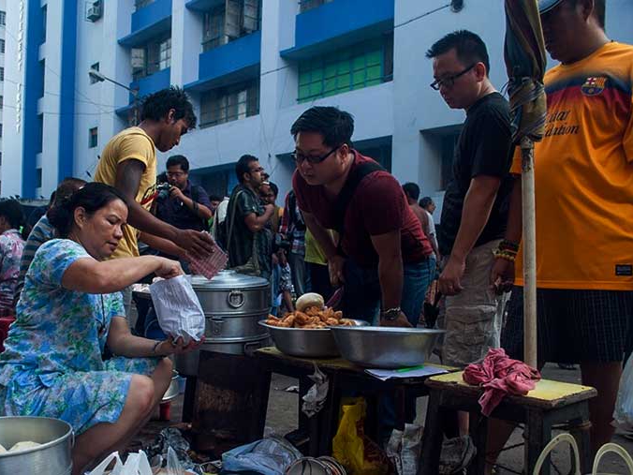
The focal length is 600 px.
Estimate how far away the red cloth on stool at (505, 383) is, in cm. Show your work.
Opposite edges: (478, 404), (538, 371)
Real size across the view ≈ 22.2 cm
Apparent size = sqrt((538 - 478)^2 + (404 - 371)^2) = 68 px
Distance from the camera = focal length * real size / apparent size = 600 * 22.2 / 68 = 195.9 cm
